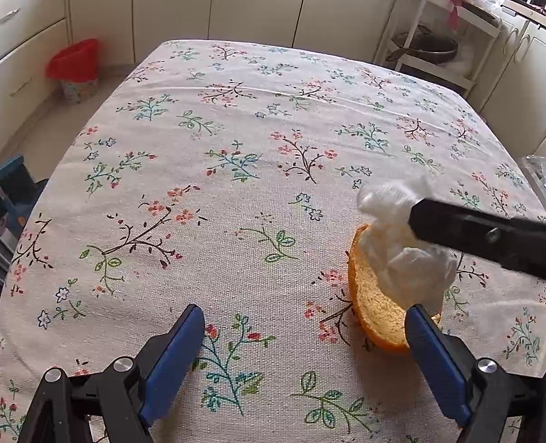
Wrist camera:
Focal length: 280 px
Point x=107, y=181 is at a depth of 6.4 inches.
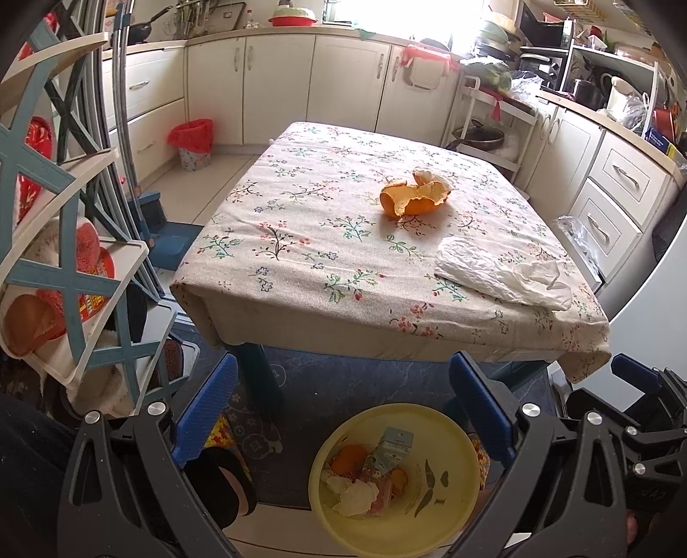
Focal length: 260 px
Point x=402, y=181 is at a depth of 11.3 inches.
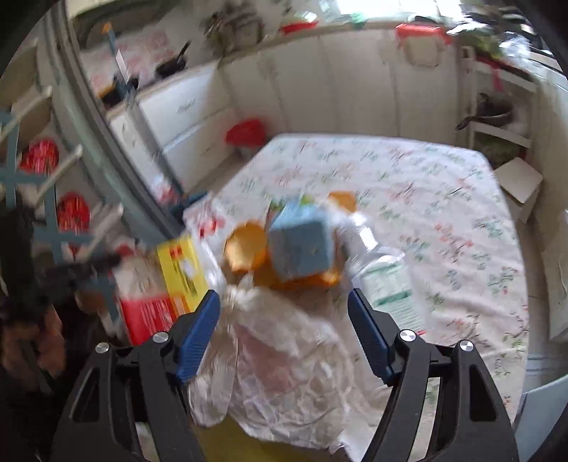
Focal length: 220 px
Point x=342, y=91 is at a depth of 39.5 inches.
